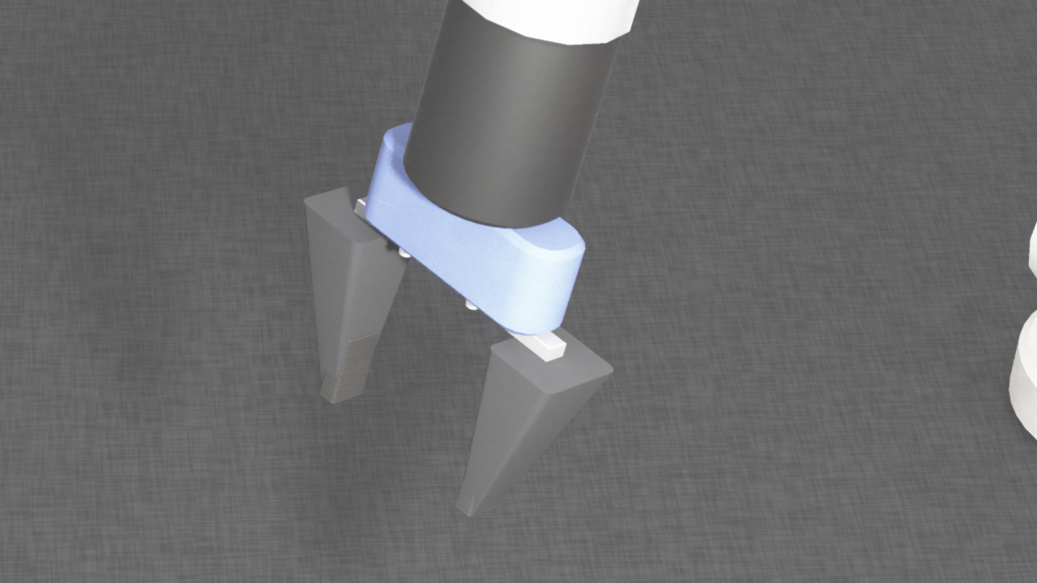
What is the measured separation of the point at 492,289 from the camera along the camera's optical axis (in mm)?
1185

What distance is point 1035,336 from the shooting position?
1703 mm

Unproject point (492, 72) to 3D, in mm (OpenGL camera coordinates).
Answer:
(-8, 71, -1141)

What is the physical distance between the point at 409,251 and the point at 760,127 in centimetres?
69.0

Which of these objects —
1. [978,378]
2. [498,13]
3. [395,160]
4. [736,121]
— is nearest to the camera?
[498,13]

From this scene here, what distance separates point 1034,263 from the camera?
1665 mm

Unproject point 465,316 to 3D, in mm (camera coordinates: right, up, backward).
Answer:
(-26, -12, -1733)

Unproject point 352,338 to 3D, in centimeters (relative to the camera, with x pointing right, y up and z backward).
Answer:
(-5.9, -1.7, -125.2)

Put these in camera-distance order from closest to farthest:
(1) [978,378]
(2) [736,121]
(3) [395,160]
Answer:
(3) [395,160] → (1) [978,378] → (2) [736,121]

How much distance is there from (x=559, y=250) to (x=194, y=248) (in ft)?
1.998

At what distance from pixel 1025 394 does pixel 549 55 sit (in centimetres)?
61.6

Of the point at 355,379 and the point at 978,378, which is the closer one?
the point at 355,379

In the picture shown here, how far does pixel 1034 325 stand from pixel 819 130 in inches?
8.48

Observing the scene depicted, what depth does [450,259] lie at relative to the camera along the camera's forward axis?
1196mm

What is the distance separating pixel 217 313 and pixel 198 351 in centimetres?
3.0

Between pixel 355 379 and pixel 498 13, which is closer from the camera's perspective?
pixel 498 13

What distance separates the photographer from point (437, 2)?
193.9 centimetres

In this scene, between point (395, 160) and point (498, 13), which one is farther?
point (395, 160)

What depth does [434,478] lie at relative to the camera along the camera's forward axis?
1.640 m

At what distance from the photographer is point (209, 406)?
1.665 m

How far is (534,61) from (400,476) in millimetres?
531

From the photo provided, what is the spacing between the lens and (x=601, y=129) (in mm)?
1861

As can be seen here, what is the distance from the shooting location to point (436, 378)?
5.560ft
